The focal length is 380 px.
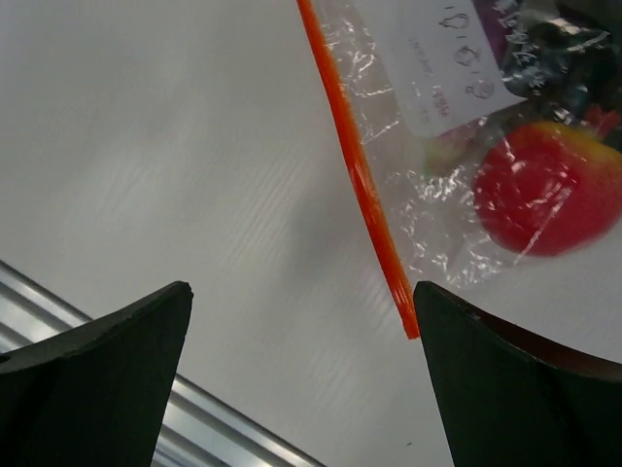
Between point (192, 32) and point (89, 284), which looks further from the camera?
point (89, 284)

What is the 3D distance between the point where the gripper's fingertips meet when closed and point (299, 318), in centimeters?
13.5

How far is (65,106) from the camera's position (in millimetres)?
269

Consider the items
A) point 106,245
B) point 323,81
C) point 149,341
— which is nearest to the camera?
point 149,341

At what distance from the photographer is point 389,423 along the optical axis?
11.21 inches

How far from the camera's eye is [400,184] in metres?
0.26

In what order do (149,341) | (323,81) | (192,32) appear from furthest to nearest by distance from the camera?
(192,32) > (323,81) > (149,341)

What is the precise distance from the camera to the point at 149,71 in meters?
0.26

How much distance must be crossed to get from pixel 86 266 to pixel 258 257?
13.2cm

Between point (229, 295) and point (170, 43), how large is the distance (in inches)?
7.09

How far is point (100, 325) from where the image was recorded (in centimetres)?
9.5

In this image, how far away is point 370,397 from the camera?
283 mm

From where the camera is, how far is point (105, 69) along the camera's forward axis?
0.26 m

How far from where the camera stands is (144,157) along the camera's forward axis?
270mm

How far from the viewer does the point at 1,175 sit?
28.0 cm

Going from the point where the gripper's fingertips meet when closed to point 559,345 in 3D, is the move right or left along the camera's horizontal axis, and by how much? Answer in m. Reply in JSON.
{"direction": "right", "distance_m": 0.062}

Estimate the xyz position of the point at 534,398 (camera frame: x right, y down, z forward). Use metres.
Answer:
(0.042, 0.031, 0.072)

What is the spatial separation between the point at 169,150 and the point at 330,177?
11.6 centimetres

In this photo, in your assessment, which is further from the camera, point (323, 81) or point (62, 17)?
point (62, 17)

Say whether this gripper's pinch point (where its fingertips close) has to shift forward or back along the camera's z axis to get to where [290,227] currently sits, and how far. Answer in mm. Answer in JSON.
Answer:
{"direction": "forward", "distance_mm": 120}

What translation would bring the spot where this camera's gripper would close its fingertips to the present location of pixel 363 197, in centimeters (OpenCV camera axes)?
(3.6, -4.3, 8.1)

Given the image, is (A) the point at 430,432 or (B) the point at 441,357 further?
(A) the point at 430,432

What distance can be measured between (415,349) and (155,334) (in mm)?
210

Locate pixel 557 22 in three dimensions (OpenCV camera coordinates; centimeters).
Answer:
(12.0, -10.4, 18.4)

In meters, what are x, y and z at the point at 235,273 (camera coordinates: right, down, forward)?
(-0.055, 0.027, 0.277)

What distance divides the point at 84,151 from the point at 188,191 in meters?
0.08

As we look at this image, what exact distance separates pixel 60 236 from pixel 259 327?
0.16 meters
